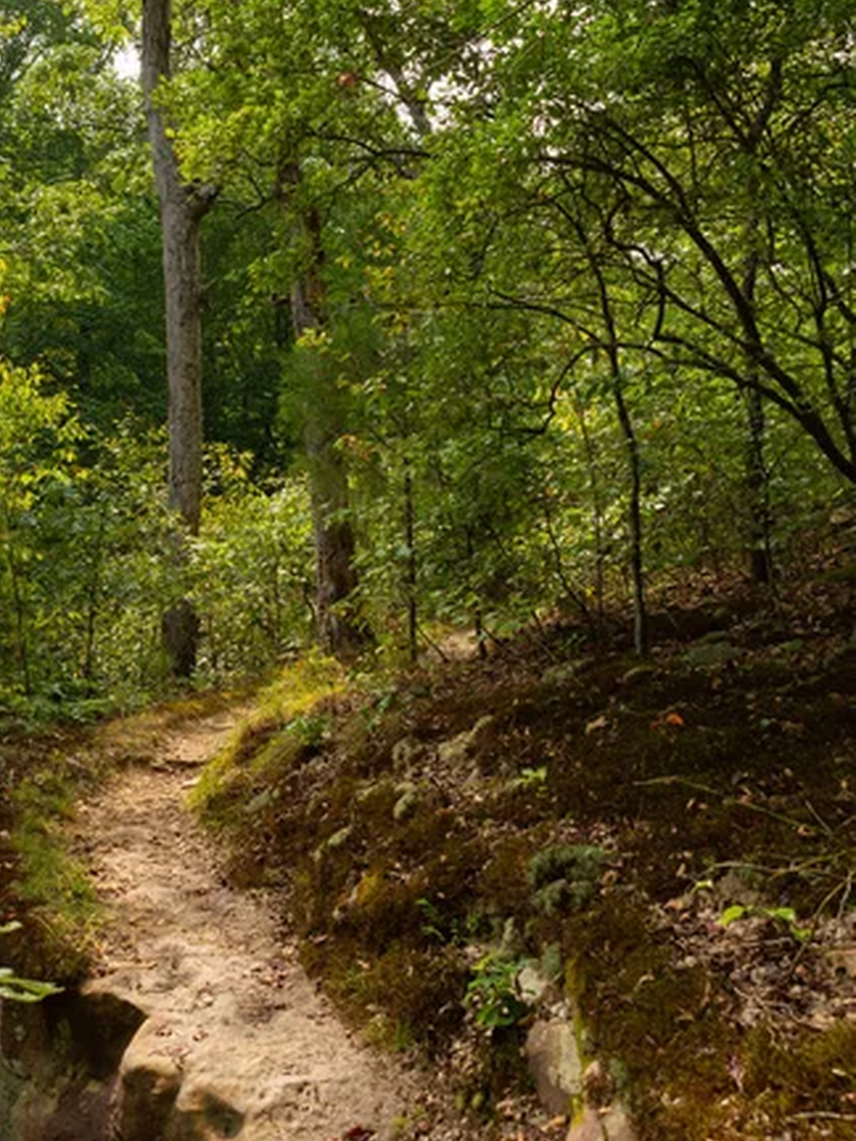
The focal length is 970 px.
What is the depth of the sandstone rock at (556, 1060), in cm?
295.7
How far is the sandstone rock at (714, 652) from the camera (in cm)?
488.9
